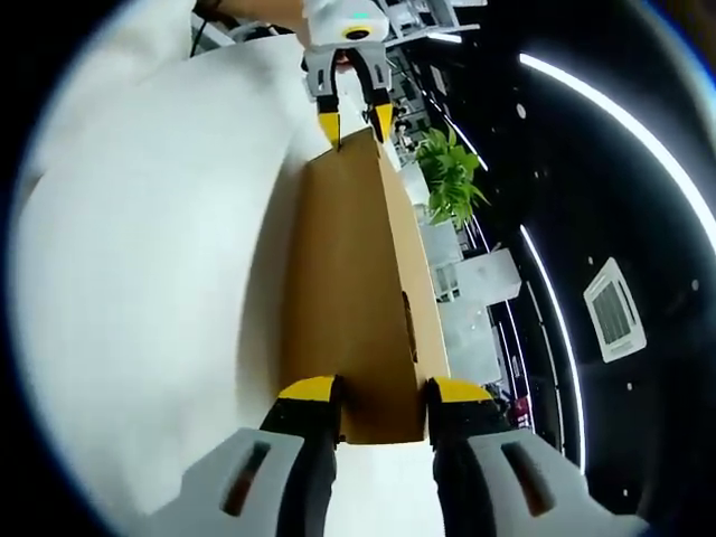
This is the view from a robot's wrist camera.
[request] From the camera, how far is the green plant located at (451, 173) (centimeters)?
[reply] 71.2 centimeters
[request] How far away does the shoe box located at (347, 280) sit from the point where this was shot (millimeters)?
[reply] 154 millimeters
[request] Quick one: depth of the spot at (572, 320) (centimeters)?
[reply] 267.3 centimeters
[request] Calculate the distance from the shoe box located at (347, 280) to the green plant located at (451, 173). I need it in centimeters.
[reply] 70.5 centimeters
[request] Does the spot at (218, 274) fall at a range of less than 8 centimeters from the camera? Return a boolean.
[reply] false
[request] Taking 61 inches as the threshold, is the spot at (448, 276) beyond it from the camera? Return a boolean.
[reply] true
